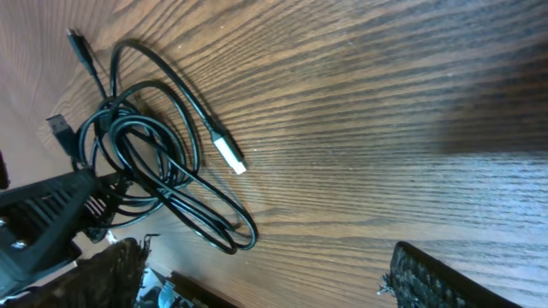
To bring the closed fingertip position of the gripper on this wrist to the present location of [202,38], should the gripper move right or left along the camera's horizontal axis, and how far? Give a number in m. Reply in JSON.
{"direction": "left", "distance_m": 0.037}

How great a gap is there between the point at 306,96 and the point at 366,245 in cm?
9.3

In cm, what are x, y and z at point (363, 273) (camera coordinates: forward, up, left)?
(17.4, -7.6, -5.8)

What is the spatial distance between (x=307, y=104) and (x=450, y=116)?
5.8cm

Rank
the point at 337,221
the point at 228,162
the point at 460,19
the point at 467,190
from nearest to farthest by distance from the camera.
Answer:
1. the point at 460,19
2. the point at 467,190
3. the point at 337,221
4. the point at 228,162

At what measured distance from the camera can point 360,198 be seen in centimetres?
14.2

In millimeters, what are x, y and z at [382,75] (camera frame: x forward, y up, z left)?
(103, 29, -41)

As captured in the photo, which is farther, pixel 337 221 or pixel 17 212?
pixel 17 212

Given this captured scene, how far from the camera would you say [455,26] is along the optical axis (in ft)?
0.27

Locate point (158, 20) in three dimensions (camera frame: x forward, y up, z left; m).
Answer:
(0.165, 0.079, 0.067)

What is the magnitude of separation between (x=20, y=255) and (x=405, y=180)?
9.75 inches

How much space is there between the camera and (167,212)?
363 millimetres

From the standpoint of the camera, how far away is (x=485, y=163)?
9.7 cm

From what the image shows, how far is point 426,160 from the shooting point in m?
0.11

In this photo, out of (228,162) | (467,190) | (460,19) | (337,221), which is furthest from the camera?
(228,162)

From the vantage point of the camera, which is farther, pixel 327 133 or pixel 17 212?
pixel 17 212

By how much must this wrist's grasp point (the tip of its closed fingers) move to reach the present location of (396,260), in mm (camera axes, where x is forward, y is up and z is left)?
(-4, -1, -42)

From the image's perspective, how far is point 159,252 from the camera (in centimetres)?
54.1

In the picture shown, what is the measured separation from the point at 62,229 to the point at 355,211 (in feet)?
0.69

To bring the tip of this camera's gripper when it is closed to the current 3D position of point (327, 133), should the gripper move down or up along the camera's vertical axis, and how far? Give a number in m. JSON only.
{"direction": "up", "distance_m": 0.044}

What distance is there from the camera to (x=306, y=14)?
108mm

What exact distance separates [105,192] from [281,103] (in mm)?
216

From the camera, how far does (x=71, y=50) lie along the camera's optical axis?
0.27 m

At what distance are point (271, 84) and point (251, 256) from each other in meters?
0.19

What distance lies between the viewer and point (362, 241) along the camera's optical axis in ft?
0.52

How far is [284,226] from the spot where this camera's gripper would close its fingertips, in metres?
0.11
